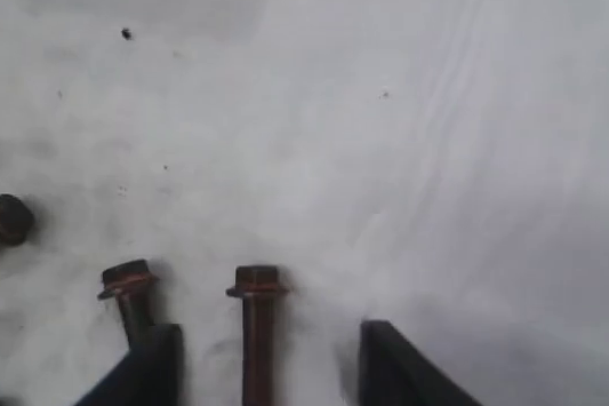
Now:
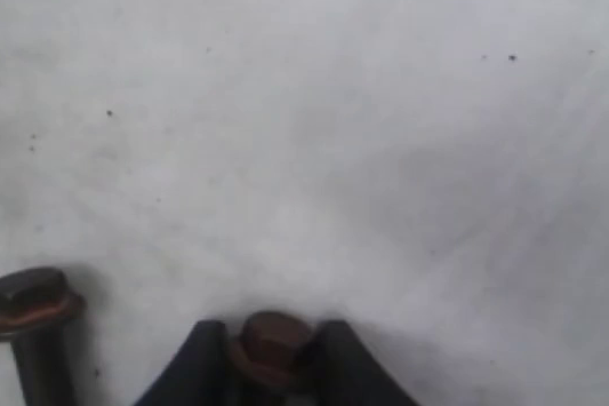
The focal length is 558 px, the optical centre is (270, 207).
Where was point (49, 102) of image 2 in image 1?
[130, 167]
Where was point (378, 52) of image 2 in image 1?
[312, 107]
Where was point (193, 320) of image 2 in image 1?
[227, 284]
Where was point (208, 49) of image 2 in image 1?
[216, 122]
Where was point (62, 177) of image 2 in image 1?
[140, 208]
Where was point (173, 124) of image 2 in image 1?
[201, 167]
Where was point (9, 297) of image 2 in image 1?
[117, 270]
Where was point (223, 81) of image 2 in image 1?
[226, 138]
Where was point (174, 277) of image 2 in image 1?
[212, 258]
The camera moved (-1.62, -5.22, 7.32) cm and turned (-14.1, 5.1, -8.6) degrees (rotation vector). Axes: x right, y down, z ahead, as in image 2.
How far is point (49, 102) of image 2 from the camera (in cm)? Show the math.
Match in image 1: (130, 167)
Lens distortion: small
Corrected for the turn = (130, 167) rotated by (14.1, -5.1, 8.6) degrees = (85, -6)
Parallax in y = -6 - 102 = -108 px
Pixels from centre = -6 - 207 = -213 px
Depth = (focal length × move down - pixels from centre × move ahead) / parallax = (558 × (-5.22) - (-213) × 7.32) / (-108) = (-2912.76 - (-1559.16)) / (-108) = -1353.6 / (-108) = 12.5 cm
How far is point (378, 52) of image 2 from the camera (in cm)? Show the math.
Match in image 1: (312, 107)
Lens distortion: small
Corrected for the turn = (312, 107) rotated by (14.1, -5.1, 8.6) degrees = (290, -39)
Parallax in y = -39 - 52 = -91 px
Pixels from centre = -39 - 207 = -246 px
Depth = (focal length × move down - pixels from centre × move ahead) / parallax = (558 × (-5.22) - (-246) × 7.32) / (-91) = (-2912.76 - (-1800.72)) / (-91) = -1112.04 / (-91) = 12.2 cm
